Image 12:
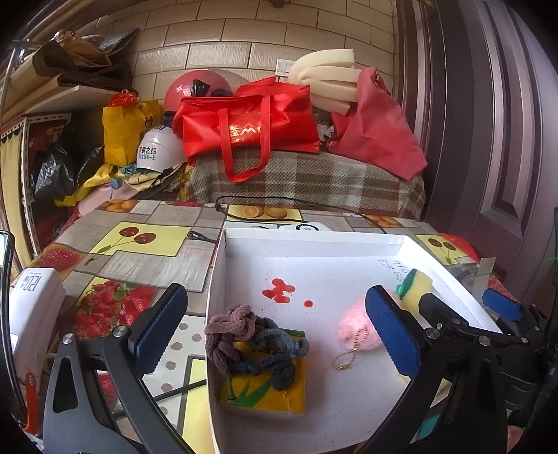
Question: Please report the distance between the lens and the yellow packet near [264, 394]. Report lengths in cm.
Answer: 10.1

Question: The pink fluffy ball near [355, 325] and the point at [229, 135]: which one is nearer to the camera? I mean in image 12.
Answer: pink fluffy ball near [355, 325]

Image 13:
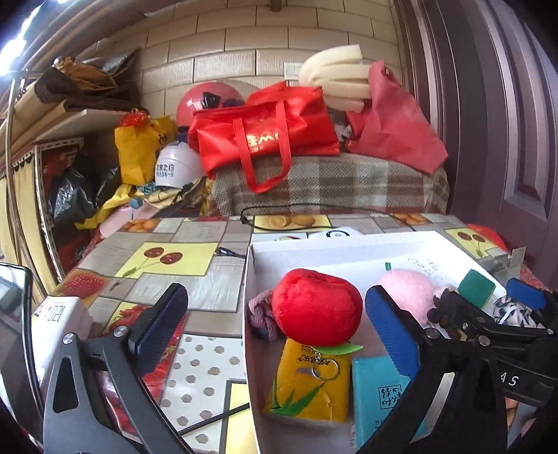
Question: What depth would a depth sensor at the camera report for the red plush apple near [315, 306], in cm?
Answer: 12.4

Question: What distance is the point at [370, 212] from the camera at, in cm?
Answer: 47.6

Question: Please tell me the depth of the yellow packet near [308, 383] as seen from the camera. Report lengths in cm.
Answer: 11.0

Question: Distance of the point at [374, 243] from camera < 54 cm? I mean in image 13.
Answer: yes

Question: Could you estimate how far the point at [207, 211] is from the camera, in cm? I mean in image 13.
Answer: 60.7

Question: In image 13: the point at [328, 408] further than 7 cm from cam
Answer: yes

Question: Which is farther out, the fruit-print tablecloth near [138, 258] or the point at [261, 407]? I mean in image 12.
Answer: fruit-print tablecloth near [138, 258]

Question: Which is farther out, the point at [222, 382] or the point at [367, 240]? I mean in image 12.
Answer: point at [367, 240]

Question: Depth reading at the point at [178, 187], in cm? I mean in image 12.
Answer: 61.5

